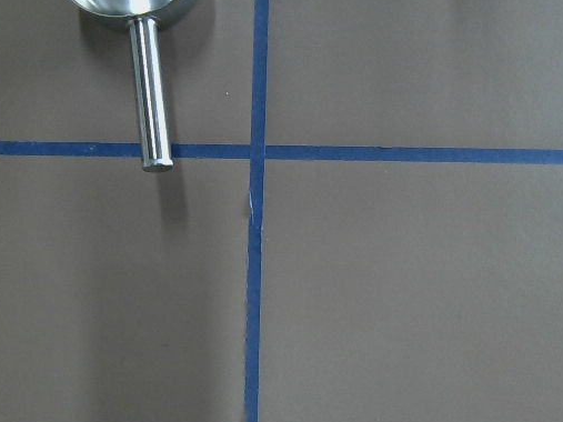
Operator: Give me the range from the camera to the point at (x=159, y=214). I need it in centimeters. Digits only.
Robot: 36.5
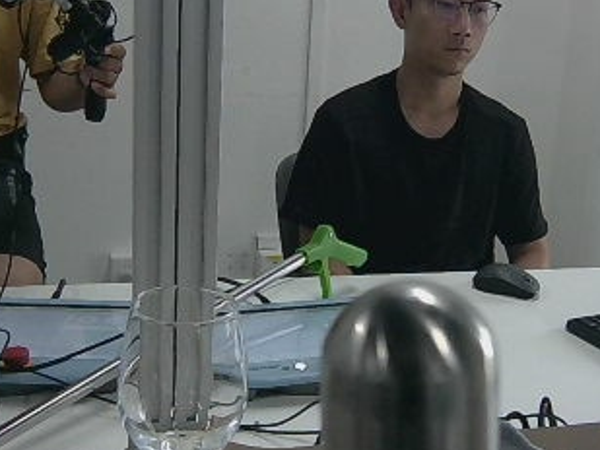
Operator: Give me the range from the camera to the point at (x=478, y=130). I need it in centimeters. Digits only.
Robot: 174.3
